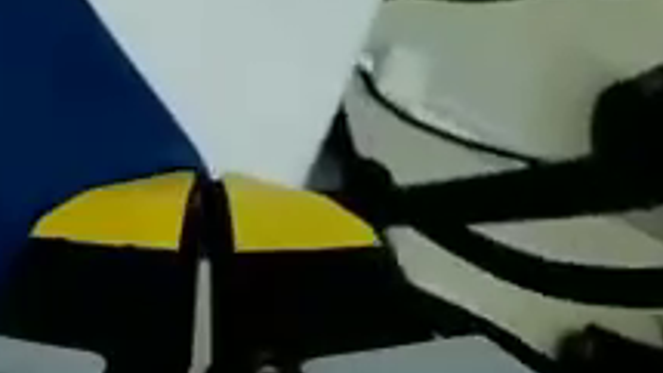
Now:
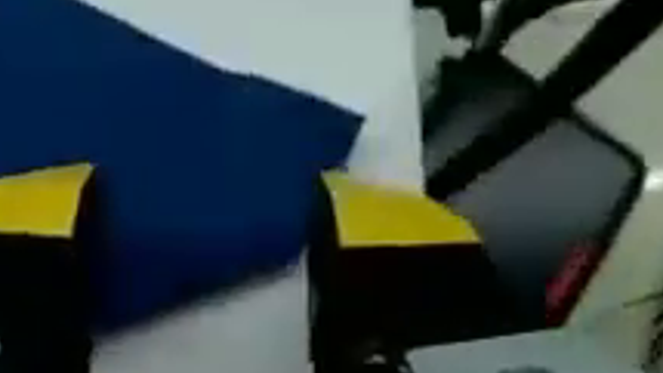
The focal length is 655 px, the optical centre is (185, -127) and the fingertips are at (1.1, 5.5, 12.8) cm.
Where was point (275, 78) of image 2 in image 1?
[166, 102]
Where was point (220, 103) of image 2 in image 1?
[107, 103]
